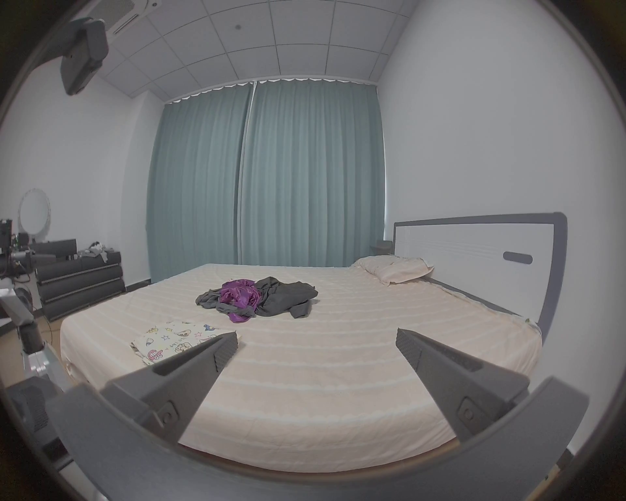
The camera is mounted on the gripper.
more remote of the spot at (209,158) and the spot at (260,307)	spot at (209,158)
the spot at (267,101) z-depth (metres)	1.73
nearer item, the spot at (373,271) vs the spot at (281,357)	spot at (281,357)
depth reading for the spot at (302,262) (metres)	1.97
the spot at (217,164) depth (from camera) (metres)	1.80
